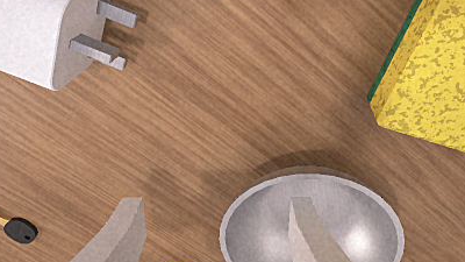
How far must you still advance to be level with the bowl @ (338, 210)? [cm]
1.9 cm
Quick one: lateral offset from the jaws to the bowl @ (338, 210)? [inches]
Right: 2.6 in
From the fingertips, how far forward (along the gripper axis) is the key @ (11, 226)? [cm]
4.9 cm
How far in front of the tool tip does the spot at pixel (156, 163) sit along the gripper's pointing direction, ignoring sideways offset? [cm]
3.3 cm
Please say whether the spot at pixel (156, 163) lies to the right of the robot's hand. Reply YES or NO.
NO
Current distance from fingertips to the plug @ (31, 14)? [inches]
4.8 in
